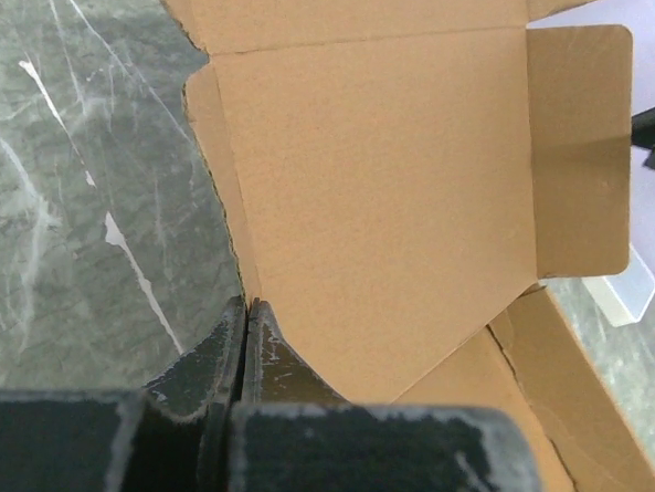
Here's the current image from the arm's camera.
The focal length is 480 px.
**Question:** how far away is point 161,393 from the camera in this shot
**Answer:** 7.4 cm

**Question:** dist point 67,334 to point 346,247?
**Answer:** 15.1 cm

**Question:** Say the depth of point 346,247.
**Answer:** 21.6 cm

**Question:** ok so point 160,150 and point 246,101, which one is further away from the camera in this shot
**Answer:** Point 160,150

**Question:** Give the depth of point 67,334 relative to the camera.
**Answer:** 23.3 cm

